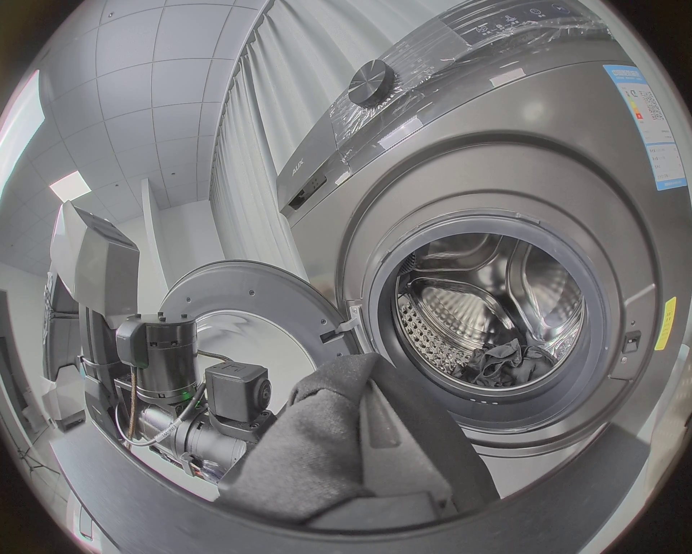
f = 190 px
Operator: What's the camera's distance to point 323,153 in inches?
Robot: 9.5
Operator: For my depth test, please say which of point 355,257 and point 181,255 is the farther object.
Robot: point 181,255
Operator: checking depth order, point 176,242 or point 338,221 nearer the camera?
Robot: point 338,221
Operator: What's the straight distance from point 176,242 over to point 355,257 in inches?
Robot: 172.4
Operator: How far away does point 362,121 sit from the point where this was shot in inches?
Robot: 7.0
